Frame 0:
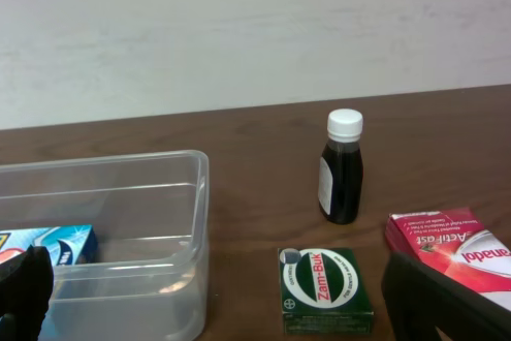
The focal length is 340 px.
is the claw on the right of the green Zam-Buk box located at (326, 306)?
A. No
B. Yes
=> A. No
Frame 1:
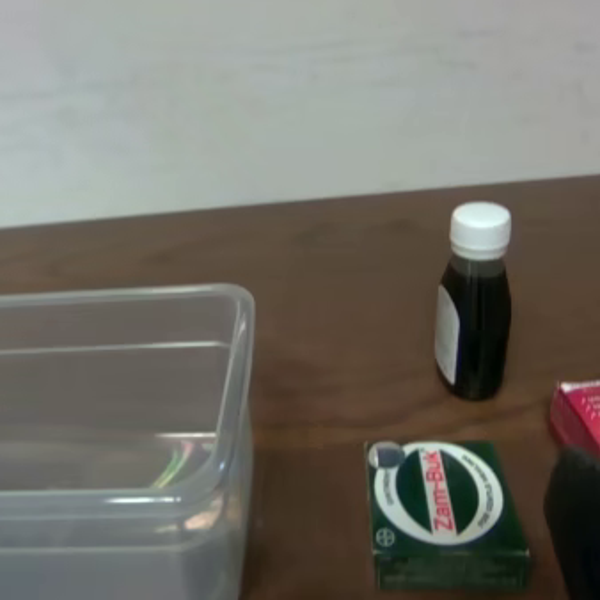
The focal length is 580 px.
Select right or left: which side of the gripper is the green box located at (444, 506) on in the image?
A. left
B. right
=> B. right
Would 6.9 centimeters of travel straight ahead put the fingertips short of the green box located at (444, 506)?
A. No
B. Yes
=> B. Yes
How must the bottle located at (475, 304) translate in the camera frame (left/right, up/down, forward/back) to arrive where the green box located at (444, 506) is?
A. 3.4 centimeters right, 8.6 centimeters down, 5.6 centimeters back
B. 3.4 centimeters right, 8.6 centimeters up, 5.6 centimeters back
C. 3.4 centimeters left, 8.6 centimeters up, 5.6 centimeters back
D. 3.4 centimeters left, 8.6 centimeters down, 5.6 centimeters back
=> D. 3.4 centimeters left, 8.6 centimeters down, 5.6 centimeters back
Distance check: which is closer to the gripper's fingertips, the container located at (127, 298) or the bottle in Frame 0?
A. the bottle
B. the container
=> B. the container
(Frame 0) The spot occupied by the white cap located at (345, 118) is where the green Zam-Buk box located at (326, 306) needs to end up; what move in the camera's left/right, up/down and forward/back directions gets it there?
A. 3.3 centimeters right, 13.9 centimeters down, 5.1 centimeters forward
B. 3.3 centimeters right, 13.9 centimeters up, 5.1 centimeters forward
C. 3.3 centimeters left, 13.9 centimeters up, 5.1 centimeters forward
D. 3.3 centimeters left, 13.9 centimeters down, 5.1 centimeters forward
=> B. 3.3 centimeters right, 13.9 centimeters up, 5.1 centimeters forward
